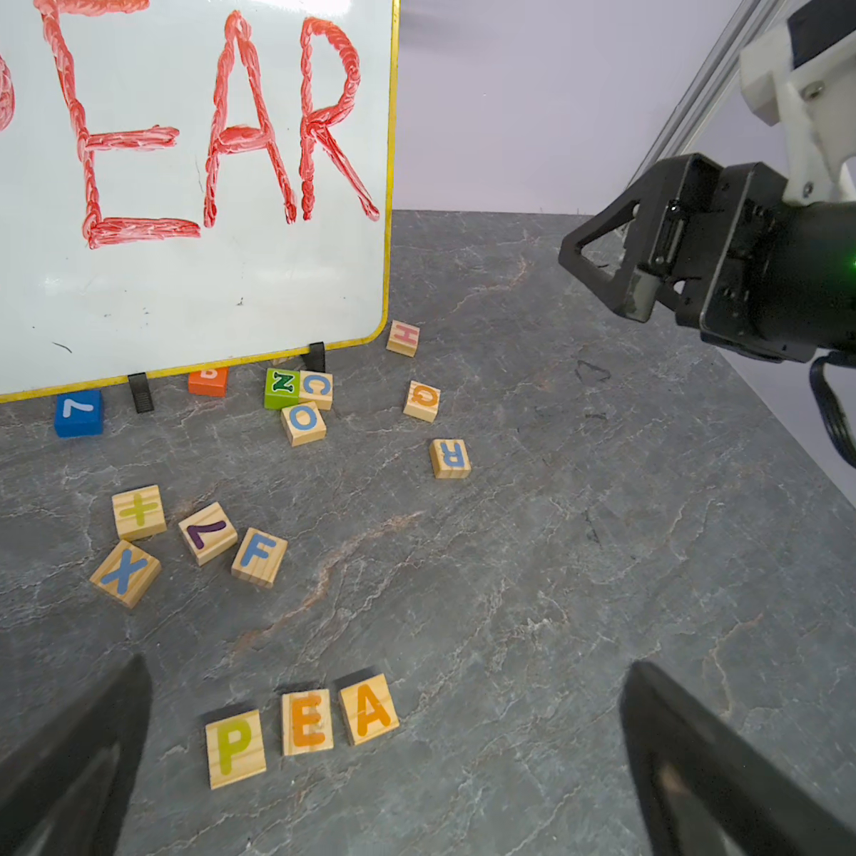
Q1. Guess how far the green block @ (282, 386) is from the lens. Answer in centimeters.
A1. I'd estimate 41.8 cm.

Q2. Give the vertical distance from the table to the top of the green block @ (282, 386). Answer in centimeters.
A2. Its top is 1.8 cm up.

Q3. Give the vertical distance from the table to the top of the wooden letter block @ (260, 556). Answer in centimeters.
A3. It reaches 1.5 cm.

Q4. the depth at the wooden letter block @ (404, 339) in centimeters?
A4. That's 49.4 cm.

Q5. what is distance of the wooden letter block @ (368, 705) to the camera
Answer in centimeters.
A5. I'd estimate 29.9 cm.

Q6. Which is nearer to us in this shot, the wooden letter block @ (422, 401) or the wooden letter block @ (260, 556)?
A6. The wooden letter block @ (260, 556) is nearer the lens.

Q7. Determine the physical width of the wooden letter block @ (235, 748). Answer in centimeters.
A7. About 3.0 cm across.

